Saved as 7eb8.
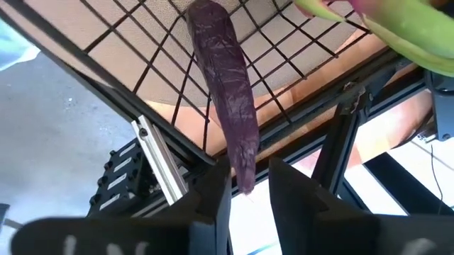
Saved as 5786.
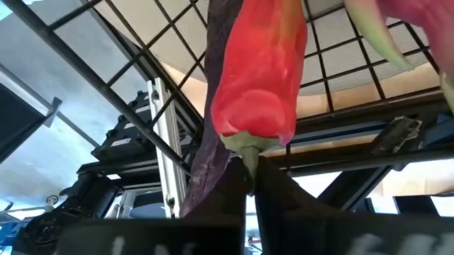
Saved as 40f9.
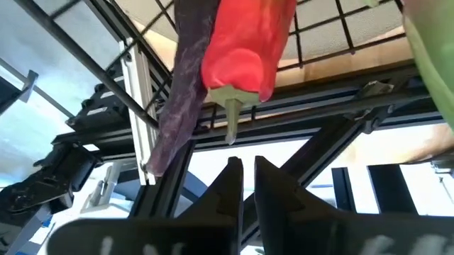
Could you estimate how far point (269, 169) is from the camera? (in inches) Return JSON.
{"value_in": 3.4}

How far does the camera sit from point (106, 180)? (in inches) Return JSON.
{"value_in": 44.7}

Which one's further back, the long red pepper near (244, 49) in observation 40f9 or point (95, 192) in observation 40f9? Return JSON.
{"value": "point (95, 192) in observation 40f9"}

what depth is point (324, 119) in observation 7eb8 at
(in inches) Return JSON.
{"value_in": 11.8}

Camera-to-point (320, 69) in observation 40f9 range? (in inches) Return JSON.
{"value_in": 9.0}

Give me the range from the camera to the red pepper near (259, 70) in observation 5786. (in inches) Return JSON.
{"value_in": 3.7}

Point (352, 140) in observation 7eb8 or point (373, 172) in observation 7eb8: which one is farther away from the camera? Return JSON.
{"value": "point (373, 172) in observation 7eb8"}

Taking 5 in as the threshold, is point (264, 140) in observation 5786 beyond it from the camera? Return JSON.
{"value": false}

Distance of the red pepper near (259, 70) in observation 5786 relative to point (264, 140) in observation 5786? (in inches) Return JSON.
{"value_in": 1.1}

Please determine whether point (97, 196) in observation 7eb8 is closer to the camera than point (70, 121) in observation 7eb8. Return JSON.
{"value": true}

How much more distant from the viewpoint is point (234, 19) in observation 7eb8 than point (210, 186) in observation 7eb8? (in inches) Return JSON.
{"value_in": 5.9}

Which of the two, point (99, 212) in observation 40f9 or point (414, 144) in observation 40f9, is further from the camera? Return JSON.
{"value": "point (99, 212) in observation 40f9"}

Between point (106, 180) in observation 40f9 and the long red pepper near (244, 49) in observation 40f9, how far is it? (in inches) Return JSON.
{"value_in": 48.5}

